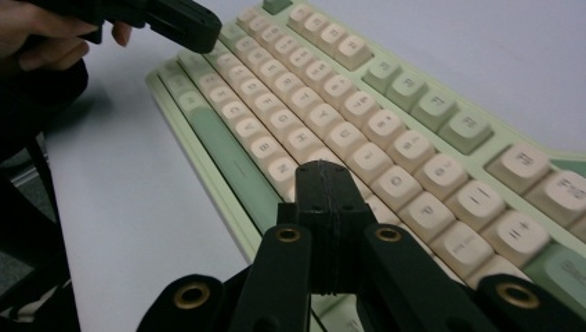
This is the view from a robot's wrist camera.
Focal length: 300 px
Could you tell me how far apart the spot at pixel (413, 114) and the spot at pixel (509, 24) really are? 14.8 centimetres
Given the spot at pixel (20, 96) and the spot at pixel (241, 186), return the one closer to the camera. The spot at pixel (241, 186)
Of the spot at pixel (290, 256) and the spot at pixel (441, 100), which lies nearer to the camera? The spot at pixel (290, 256)
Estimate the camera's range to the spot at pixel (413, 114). 16.2 centimetres
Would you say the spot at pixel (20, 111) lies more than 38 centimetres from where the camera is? No
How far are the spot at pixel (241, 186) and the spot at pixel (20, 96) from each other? 19.0 centimetres
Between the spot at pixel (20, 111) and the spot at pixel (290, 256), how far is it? 26.7 centimetres
